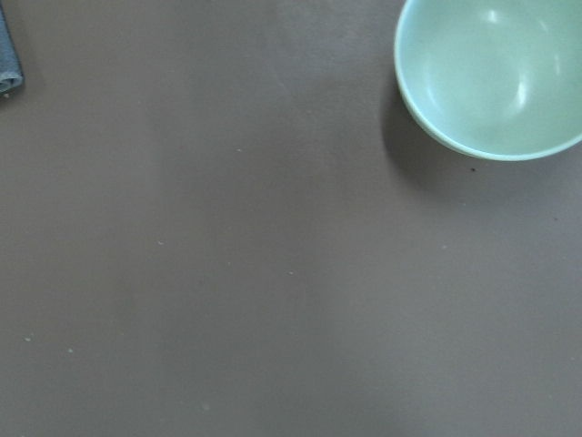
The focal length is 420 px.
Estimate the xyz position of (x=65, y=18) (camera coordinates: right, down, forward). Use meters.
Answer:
(-0.179, -0.157, 0.332)

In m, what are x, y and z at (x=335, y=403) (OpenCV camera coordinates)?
(0.031, 0.134, 0.302)

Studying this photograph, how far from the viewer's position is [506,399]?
0.953ft

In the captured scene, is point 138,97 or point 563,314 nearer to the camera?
point 563,314

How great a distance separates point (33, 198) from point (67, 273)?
0.065 metres

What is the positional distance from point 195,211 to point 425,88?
187 millimetres

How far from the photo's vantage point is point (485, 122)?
0.955ft

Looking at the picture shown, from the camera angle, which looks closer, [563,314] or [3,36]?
[563,314]

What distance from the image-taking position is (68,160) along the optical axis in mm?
328

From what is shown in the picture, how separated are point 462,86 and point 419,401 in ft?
0.734

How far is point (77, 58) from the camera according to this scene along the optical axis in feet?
1.081

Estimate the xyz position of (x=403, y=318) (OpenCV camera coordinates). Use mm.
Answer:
(79, 72, 299)

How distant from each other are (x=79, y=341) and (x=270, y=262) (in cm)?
16.0

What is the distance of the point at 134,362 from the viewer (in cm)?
31.8

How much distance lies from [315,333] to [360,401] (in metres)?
0.058

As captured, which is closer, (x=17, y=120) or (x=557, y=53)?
(x=557, y=53)

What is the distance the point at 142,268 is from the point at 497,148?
10.33 inches

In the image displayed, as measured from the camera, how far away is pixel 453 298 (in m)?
0.296

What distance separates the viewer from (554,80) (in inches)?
10.85

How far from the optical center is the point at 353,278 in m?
0.303

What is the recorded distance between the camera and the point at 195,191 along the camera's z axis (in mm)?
317
